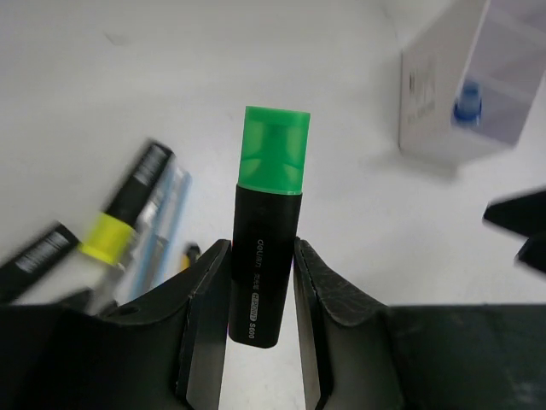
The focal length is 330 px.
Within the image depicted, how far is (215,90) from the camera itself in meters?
0.317

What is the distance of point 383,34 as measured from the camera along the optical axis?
407 millimetres

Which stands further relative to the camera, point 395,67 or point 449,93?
point 395,67

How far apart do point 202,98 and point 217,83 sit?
0.074 feet

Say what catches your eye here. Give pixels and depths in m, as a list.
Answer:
- blue-capped bottle [467, 101]: 0.296 m
- green-and-black highlighter [269, 231]: 0.133 m
- translucent white tray [426, 94]: 0.352 m

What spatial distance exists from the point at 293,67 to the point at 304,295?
320 mm

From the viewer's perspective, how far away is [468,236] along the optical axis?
394 mm

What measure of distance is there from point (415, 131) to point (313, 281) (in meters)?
0.317

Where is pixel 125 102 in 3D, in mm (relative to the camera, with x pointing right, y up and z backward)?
(-129, 92, -287)

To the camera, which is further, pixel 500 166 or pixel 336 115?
pixel 500 166

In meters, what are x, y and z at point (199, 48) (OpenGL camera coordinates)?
(-0.073, 0.155, -0.319)

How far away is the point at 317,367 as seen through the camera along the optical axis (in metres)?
0.030

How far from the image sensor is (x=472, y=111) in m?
0.301

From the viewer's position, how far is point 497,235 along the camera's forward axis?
0.411 metres

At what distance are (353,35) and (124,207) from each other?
1.051 feet

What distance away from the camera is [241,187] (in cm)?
13.3

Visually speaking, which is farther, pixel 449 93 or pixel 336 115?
pixel 336 115

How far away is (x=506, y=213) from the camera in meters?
0.186
